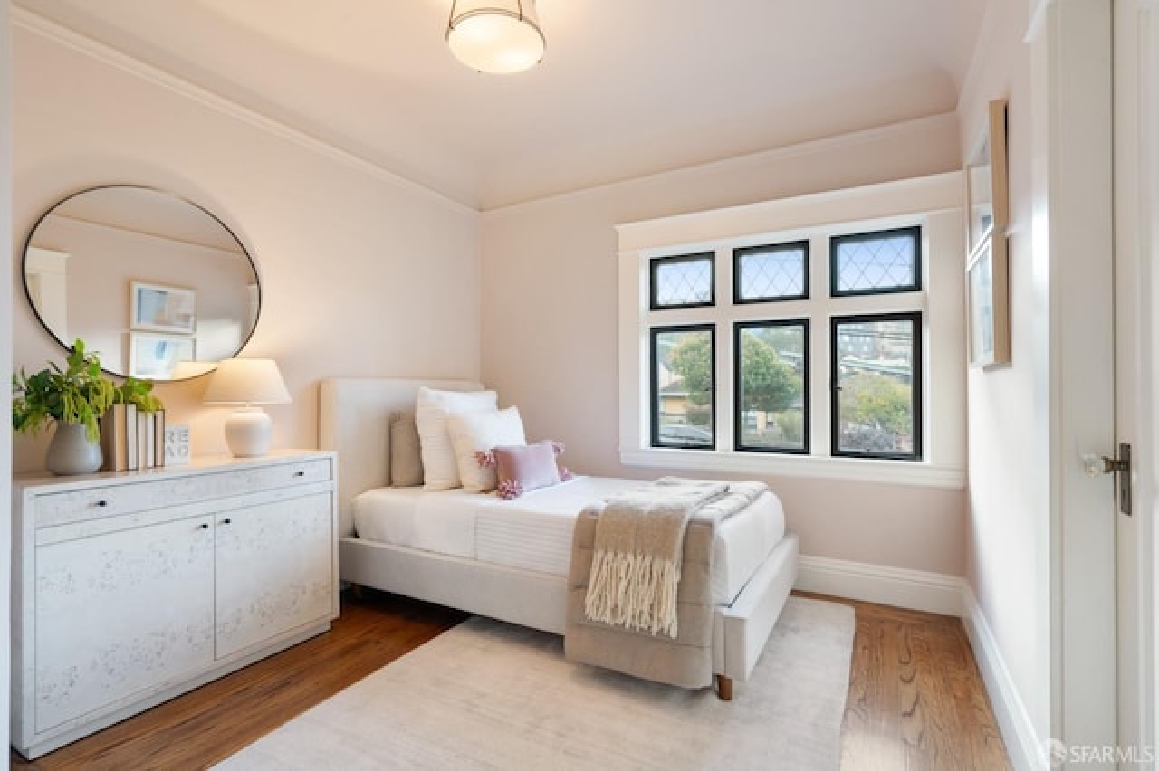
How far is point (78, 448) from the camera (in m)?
2.02
